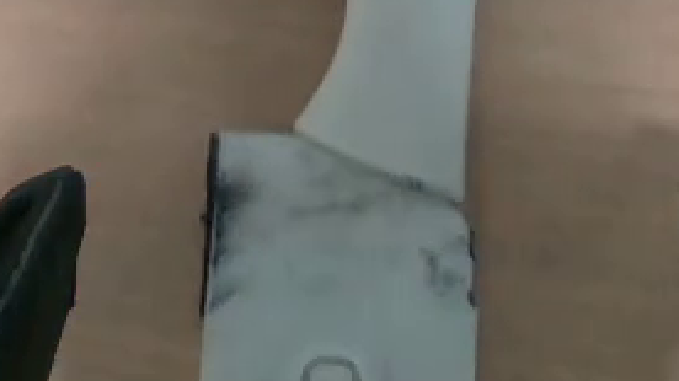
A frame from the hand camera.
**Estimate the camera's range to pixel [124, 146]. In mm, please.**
162 millimetres

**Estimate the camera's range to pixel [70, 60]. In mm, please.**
166 millimetres

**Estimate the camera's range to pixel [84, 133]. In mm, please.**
164 millimetres

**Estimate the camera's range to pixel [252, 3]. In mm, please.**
164 millimetres

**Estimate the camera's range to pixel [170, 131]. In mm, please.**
162 millimetres

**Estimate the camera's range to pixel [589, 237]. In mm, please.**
150 millimetres

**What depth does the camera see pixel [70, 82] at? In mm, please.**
166 millimetres

